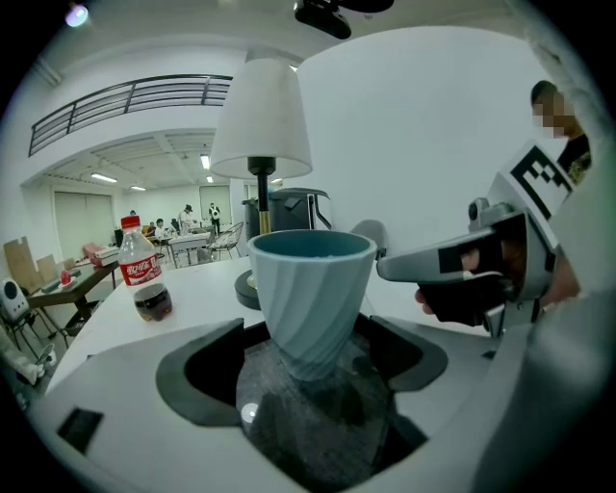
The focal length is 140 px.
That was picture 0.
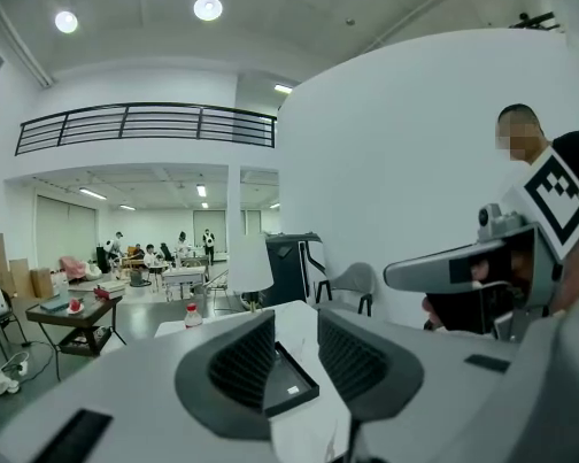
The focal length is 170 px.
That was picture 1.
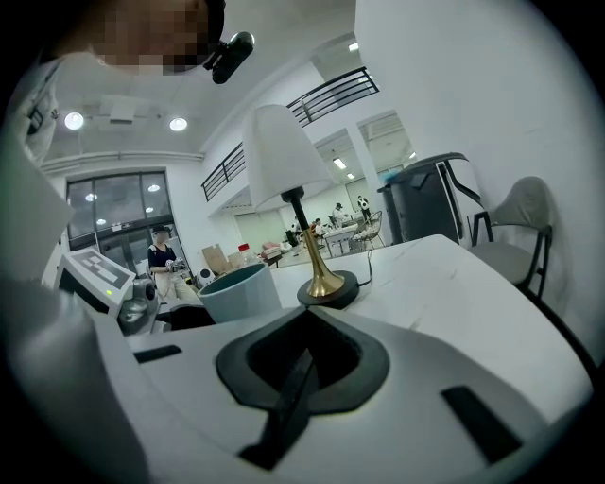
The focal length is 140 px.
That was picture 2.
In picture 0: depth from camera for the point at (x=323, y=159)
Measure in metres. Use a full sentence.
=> The point at (x=323, y=159) has a depth from the camera of 1.7m.
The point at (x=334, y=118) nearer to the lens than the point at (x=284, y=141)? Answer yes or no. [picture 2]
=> No.
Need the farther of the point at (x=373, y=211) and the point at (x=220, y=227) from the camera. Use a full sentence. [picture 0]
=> Given the point at (x=373, y=211) and the point at (x=220, y=227), the farther one from the lens is the point at (x=220, y=227).
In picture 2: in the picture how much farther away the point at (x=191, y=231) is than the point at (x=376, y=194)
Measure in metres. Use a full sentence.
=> The depth gap between the point at (x=376, y=194) and the farther point at (x=191, y=231) is 1.8m.
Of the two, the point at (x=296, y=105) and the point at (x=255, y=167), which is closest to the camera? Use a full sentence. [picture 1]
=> Between the point at (x=255, y=167) and the point at (x=296, y=105), the nearer to the camera turns out to be the point at (x=296, y=105).
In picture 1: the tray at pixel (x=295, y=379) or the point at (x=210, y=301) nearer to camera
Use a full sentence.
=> Between the tray at pixel (x=295, y=379) and the point at (x=210, y=301), the one that comes first in depth is the tray at pixel (x=295, y=379).
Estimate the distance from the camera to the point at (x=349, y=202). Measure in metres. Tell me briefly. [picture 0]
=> Measured from the camera, the point at (x=349, y=202) is 1.5m away.
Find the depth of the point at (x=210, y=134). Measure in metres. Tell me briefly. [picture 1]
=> The point at (x=210, y=134) appears at a camera distance of 3.0m.
